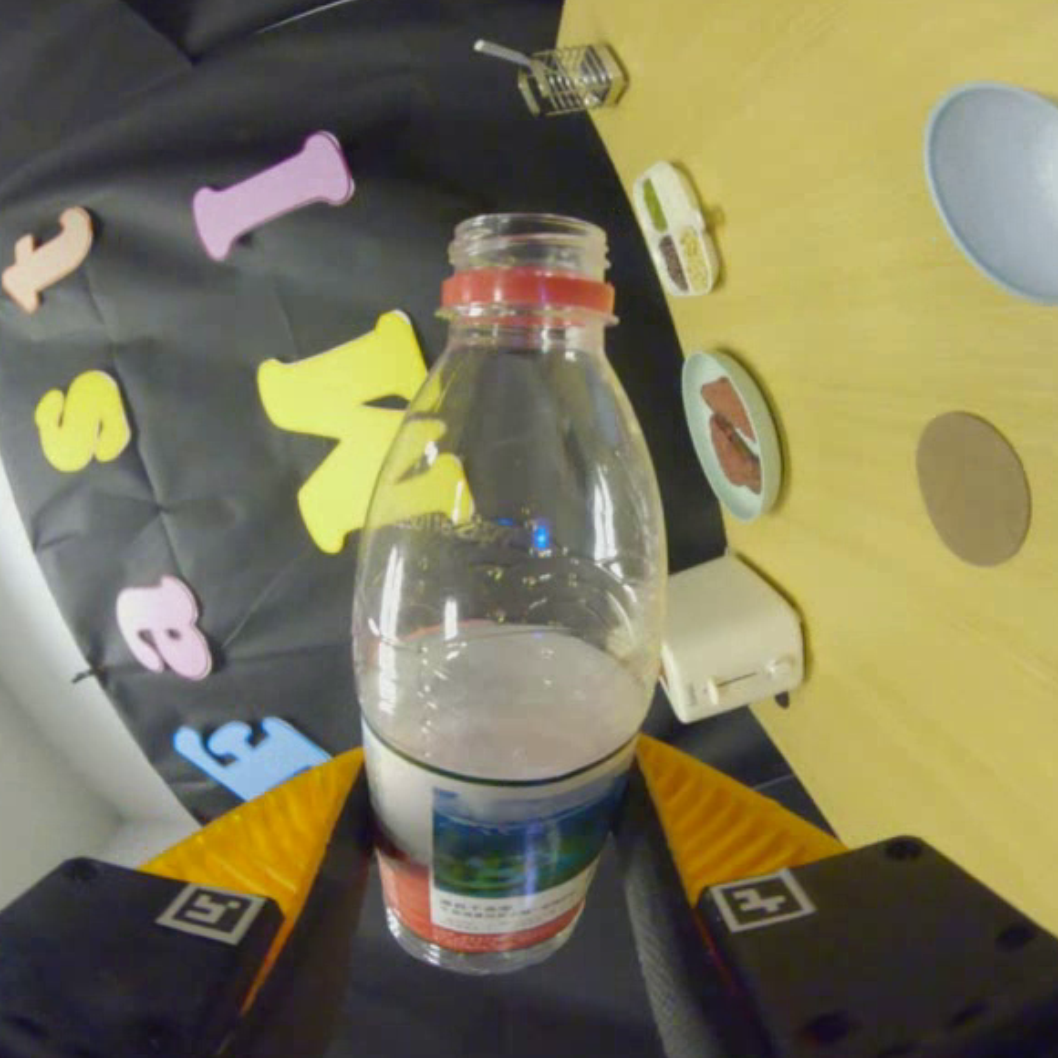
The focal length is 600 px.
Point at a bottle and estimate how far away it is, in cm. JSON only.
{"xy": [513, 518], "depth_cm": 8.9}
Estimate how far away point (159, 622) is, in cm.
93.5
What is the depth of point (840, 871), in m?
0.063
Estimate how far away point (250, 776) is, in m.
1.024
